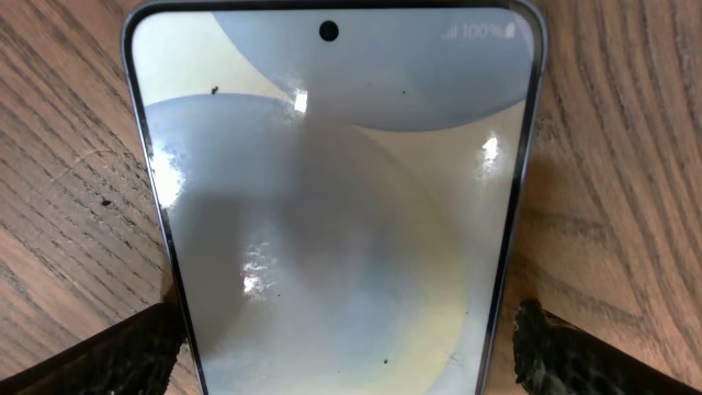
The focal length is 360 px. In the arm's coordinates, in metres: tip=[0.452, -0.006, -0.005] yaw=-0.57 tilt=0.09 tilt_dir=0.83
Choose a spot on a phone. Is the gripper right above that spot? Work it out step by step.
Phone: at (335, 114)
Where the gripper would land: (348, 324)
Gap right in the image ~ -0.002 m
Gap up in the image ~ 0.056 m
Image right, in the arm's axes = (cos(yaw), sin(yaw)) = (cos(-0.57), sin(-0.57)) = (0.842, -0.540)
Image up, in the arm's axes = (-sin(yaw), cos(yaw)) = (0.540, 0.842)
Move = gap right * image right + gap up * image up = -0.002 * (0.842, -0.540) + 0.056 * (0.540, 0.842) = (0.029, 0.048) m
New position = tip + move = (0.452, -0.006) + (0.029, 0.048) = (0.481, 0.042) m
Distance to move = sqrt(0.029**2 + 0.048**2) = 0.056 m
Lined up (within 0.02 m)? 0.056 >= 0.02, so no
